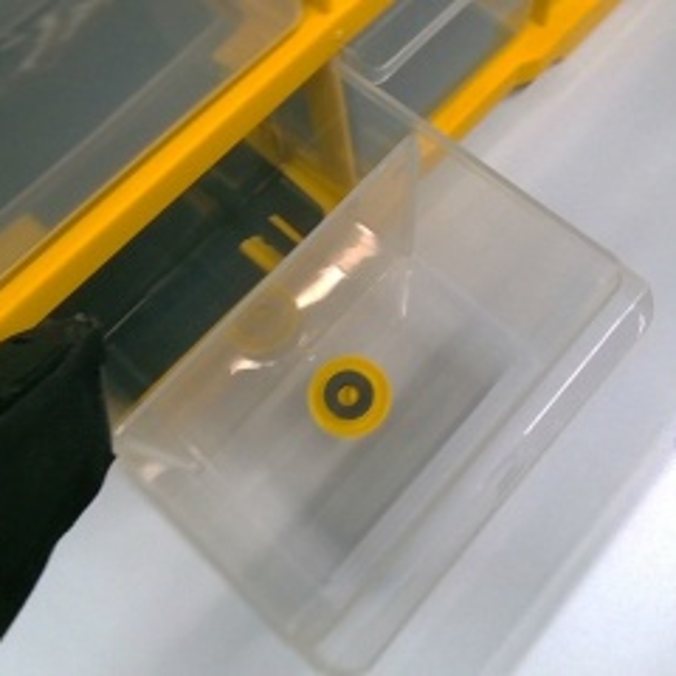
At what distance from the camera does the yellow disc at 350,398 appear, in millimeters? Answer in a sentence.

In this image, the depth of the yellow disc at 350,398 is roughly 219 mm.

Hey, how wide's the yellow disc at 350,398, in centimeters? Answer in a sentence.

The true width of the yellow disc at 350,398 is 2.9 cm.

